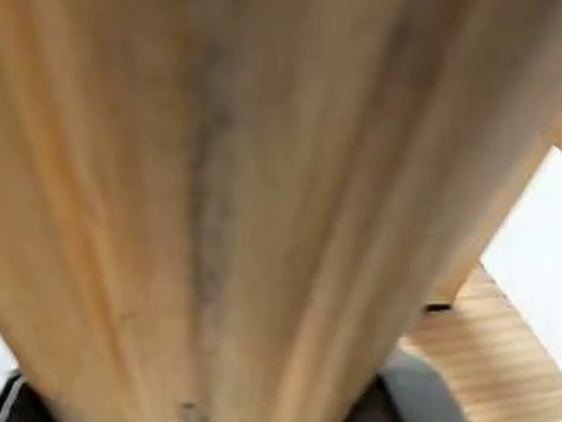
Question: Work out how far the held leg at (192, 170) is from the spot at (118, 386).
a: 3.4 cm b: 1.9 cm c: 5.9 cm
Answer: a

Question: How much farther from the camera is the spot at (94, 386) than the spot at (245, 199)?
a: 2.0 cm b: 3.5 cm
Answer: a

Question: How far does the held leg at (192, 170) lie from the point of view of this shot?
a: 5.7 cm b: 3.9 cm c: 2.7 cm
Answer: b

